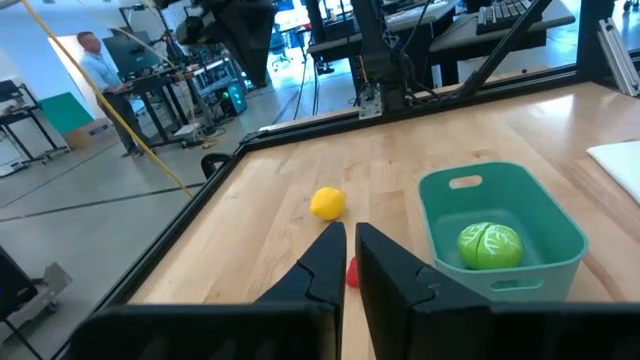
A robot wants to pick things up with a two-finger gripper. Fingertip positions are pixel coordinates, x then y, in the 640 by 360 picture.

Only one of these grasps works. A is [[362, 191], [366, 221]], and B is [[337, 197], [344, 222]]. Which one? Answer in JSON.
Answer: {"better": "B", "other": "misses"}

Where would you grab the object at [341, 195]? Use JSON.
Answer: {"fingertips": [[309, 215], [352, 207]]}

